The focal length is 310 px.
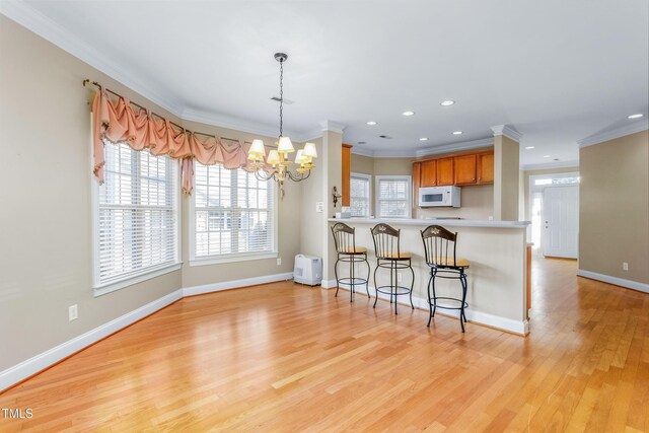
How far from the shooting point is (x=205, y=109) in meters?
4.17

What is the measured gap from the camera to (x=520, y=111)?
4.19 meters

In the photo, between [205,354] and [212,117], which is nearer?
[205,354]

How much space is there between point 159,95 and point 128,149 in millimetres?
825

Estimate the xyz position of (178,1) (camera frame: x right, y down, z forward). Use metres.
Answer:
(-0.99, -1.46, 2.08)

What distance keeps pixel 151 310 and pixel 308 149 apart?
263 centimetres

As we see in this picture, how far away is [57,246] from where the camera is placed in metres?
2.43

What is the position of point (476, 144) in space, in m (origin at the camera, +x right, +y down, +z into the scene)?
(2.96, -1.41, 5.97)

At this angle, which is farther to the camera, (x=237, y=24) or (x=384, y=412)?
(x=237, y=24)

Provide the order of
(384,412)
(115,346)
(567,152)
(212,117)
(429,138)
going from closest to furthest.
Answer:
(384,412)
(115,346)
(212,117)
(429,138)
(567,152)

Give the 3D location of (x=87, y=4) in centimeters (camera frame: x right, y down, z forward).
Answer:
(-165, -148, 213)

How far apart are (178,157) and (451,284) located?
3691 mm

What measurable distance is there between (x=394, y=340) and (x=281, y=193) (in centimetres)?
312

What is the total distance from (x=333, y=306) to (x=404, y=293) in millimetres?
902

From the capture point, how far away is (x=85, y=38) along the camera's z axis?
253cm

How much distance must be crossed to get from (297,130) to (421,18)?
10.5 ft

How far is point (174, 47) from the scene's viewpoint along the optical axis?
2.65 metres

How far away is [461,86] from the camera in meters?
3.44

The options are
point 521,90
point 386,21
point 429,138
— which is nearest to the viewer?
point 386,21

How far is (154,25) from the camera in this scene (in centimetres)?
235

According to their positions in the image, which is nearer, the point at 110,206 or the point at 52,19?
the point at 52,19

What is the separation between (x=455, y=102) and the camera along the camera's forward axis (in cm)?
395

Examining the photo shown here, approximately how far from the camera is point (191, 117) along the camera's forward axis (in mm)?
4230
